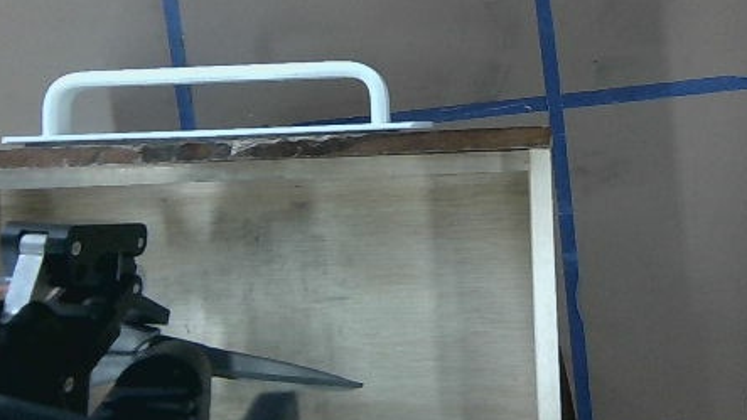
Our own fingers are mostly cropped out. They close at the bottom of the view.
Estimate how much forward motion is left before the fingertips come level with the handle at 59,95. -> 225 millimeters.
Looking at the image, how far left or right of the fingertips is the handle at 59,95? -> Left by 214 millimeters.
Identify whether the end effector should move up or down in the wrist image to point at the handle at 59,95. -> Up.
